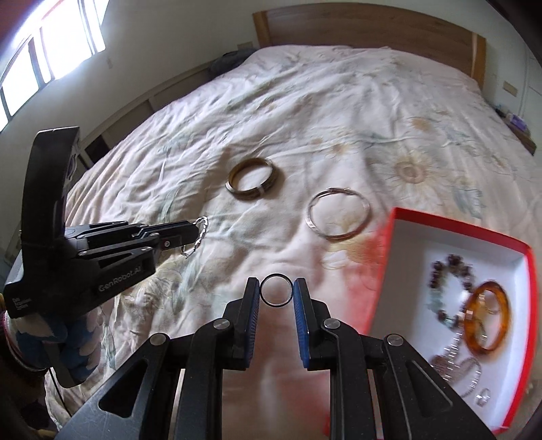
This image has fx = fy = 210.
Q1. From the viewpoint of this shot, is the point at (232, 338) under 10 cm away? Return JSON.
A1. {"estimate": true}

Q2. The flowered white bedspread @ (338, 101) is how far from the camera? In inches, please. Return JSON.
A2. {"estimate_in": 16.4}

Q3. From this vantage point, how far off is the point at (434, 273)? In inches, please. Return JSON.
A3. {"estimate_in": 6.3}

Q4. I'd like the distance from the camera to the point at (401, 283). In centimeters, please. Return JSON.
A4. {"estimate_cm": 16.8}

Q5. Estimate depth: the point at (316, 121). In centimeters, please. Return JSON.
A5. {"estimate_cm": 36.5}

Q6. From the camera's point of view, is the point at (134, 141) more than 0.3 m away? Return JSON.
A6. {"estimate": true}

